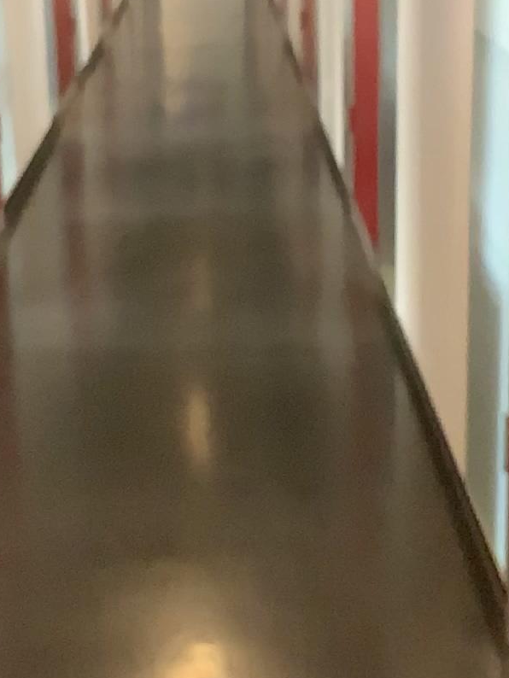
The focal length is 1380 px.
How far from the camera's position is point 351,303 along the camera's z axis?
4797mm

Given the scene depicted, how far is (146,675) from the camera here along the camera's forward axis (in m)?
2.75

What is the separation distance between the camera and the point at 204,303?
15.8 ft

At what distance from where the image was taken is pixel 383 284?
483 cm

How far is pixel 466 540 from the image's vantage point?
322cm

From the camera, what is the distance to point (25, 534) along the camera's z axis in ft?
10.8

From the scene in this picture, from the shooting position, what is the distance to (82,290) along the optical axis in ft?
16.4

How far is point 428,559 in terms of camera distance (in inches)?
124

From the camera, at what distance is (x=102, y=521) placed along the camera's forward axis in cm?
335
